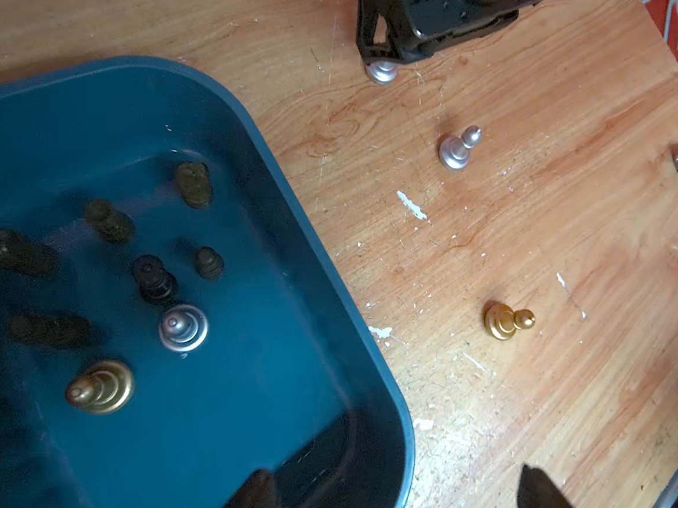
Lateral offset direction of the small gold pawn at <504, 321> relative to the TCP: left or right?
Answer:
Right
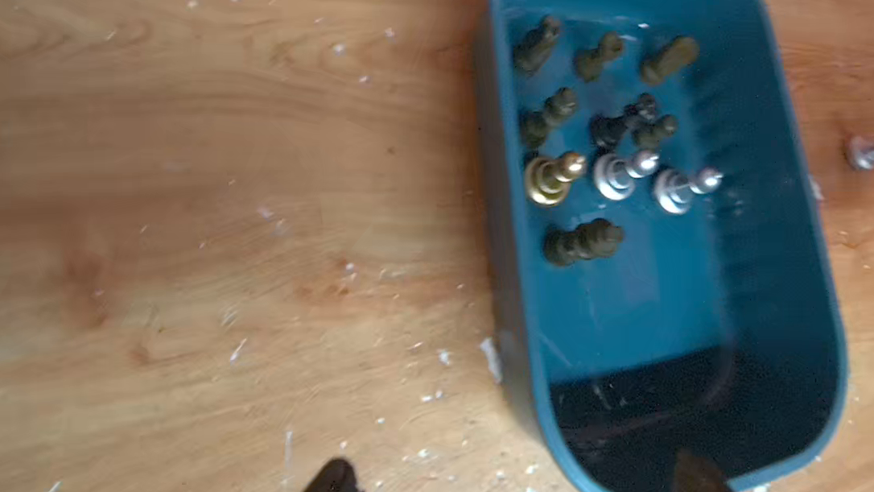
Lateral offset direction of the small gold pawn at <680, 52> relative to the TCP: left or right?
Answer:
Right
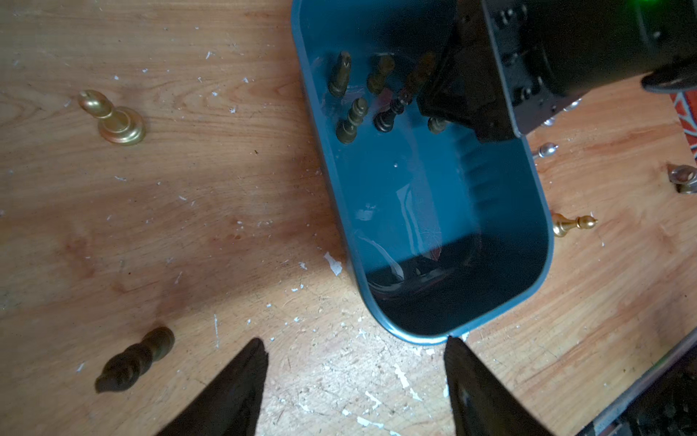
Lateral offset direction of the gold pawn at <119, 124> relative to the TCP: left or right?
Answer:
Left
